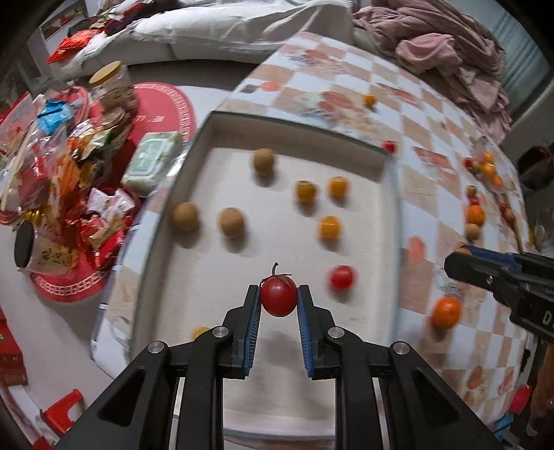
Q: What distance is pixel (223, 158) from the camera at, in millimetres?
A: About 213 mm.
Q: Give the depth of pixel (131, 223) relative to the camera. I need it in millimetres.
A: It's 334 mm away.
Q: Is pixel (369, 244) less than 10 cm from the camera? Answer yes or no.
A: no
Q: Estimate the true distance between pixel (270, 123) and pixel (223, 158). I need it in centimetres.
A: ~6.2 cm
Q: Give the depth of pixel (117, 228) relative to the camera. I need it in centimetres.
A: It's roughly 31.9 cm from the lens.
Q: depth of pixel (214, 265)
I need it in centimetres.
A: About 17.7 cm from the camera.
